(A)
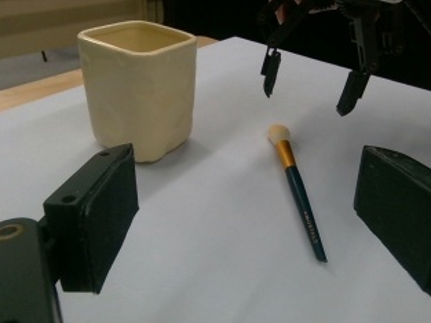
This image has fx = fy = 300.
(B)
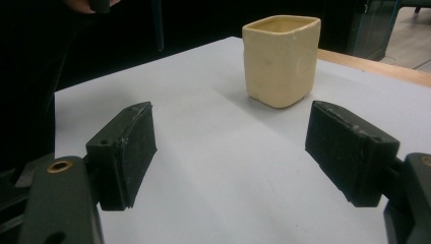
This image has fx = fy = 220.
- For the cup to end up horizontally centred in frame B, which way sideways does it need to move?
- Left
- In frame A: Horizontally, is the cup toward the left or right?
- Left
